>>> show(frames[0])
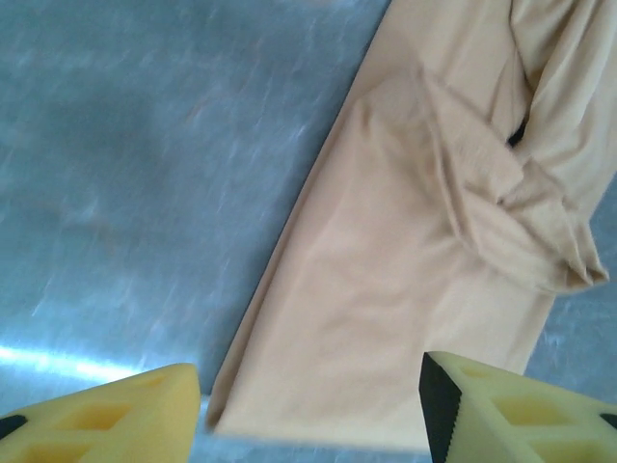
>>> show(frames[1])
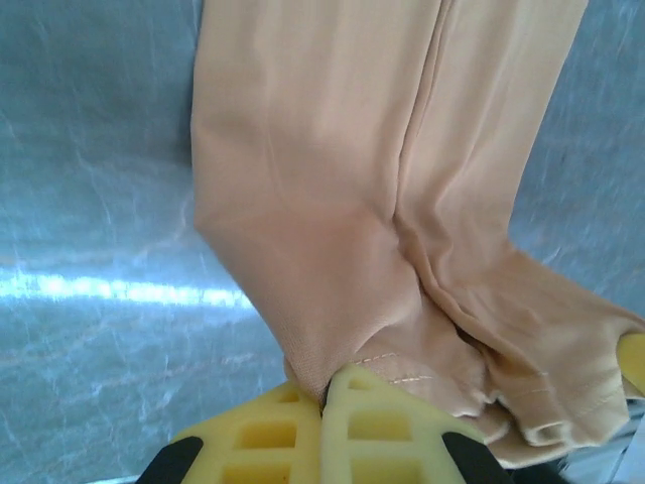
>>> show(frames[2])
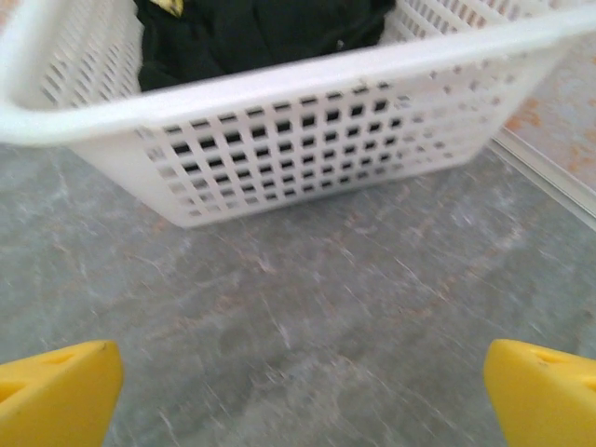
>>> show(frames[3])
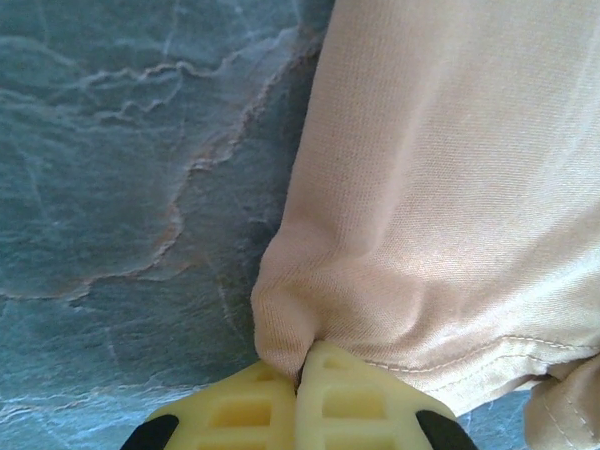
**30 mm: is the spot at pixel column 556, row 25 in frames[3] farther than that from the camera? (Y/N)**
Y

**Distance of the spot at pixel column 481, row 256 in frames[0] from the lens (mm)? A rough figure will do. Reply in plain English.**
I'd estimate 234 mm.

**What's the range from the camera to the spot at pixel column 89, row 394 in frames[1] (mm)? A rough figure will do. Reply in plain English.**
I'd say 175 mm.

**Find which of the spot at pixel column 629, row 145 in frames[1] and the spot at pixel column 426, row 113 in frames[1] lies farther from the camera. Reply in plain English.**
The spot at pixel column 629, row 145 in frames[1], I'd say.

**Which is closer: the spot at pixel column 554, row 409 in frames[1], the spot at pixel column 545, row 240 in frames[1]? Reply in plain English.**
The spot at pixel column 554, row 409 in frames[1], it seems.

